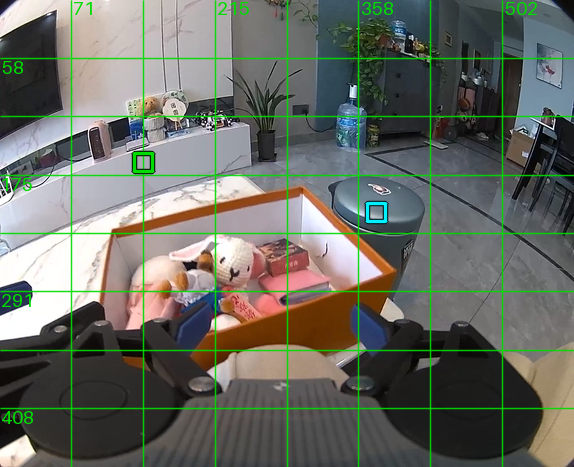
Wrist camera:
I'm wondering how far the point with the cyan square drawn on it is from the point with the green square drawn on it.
about 139.9 cm
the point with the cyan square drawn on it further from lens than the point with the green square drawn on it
nope
